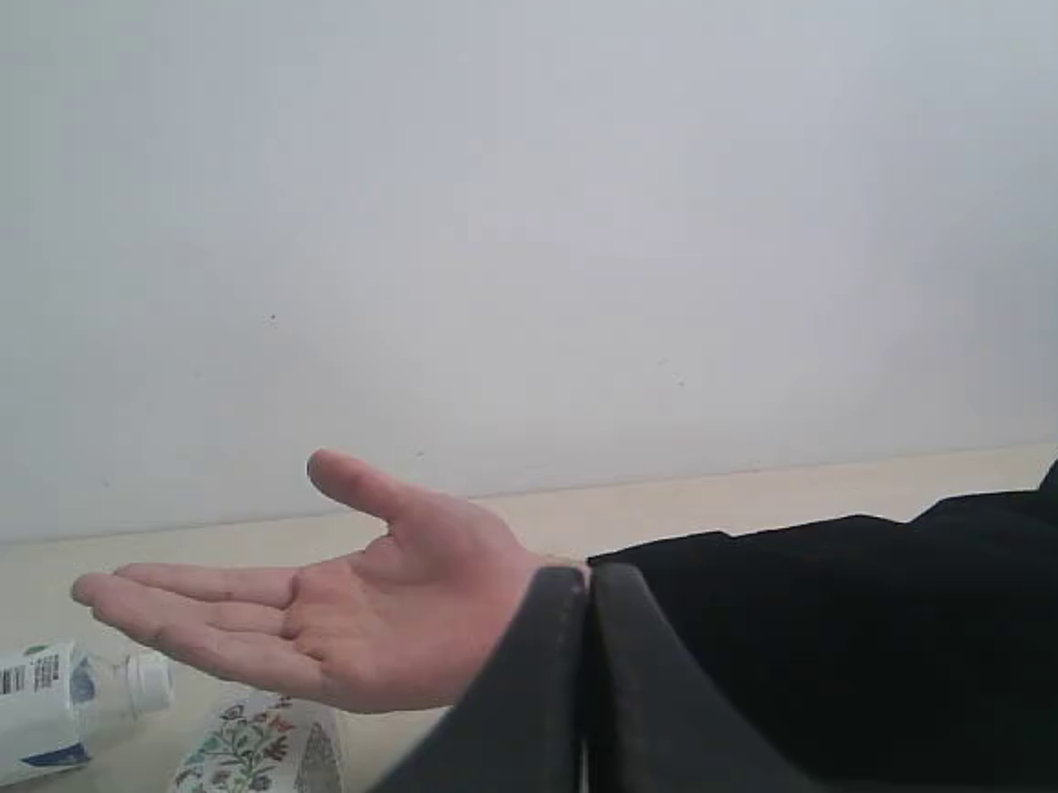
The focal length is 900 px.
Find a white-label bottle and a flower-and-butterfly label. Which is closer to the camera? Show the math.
White-label bottle: pixel (66, 695), depth: about 43.9 cm
Flower-and-butterfly label: pixel (258, 782), depth: about 34.9 cm
Depths: 34.9 < 43.9
Answer: flower-and-butterfly label
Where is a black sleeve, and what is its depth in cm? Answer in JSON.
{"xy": [980, 644], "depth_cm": 27.6}
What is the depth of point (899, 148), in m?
0.629
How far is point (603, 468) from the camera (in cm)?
71.0
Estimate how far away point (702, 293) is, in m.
0.661
